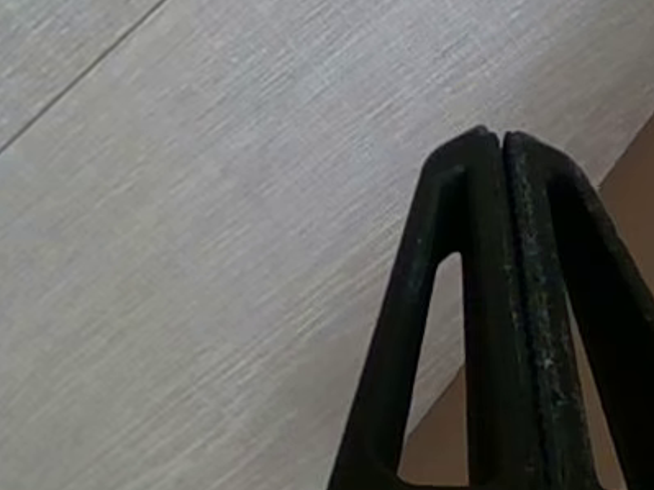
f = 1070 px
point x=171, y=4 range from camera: 376 mm
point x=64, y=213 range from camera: 399 mm
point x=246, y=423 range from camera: 435 mm
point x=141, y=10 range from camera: 376 mm
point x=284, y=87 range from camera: 389 mm
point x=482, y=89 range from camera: 394 mm
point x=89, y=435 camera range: 431 mm
